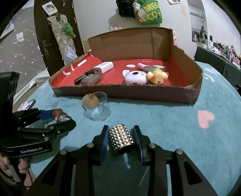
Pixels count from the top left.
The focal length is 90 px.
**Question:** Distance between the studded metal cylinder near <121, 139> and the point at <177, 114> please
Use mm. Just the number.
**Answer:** 103

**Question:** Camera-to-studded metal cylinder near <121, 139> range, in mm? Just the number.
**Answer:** 92

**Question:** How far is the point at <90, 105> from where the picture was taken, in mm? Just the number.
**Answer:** 164

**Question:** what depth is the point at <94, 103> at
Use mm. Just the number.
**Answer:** 166

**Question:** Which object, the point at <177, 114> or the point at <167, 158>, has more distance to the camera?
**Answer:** point at <177, 114>

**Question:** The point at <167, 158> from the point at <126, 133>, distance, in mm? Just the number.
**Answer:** 52

